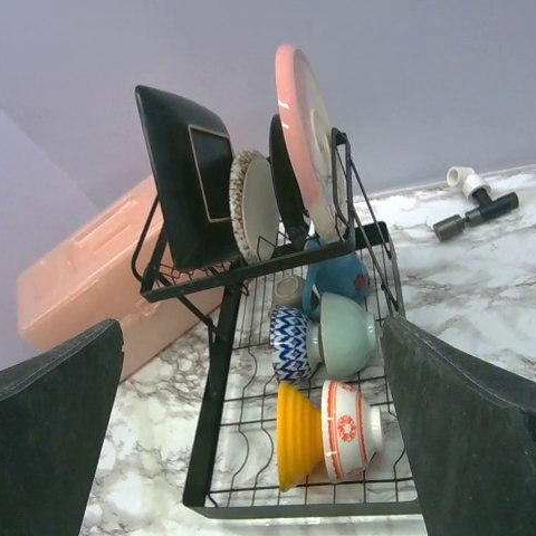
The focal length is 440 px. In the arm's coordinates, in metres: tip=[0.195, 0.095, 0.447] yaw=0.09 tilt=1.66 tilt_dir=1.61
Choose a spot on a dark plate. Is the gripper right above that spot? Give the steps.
Dark plate: pixel (188, 140)
Where the gripper would land: below the image
Offset right in the image ≈ -0.110 m
Offset up in the image ≈ 0.327 m
Image right, in the arm's axes = (cos(yaw), sin(yaw)) = (cos(0.09), sin(0.09)) = (0.996, 0.090)
Image up, in the arm's axes = (-sin(yaw), cos(yaw)) = (-0.090, 0.996)
Move = offset right × image right + offset up × image up = -0.110 × (0.996, 0.090) + 0.327 × (-0.090, 0.996) = (-0.139, 0.316) m
New position = tip + move = (0.195, 0.095) + (-0.139, 0.316) = (0.056, 0.411) m
Distance to move = √((-0.139)² + 0.316²) = 0.345 m
Lined up (within 0.02 m)? 0.345 ≥ 0.02, so no
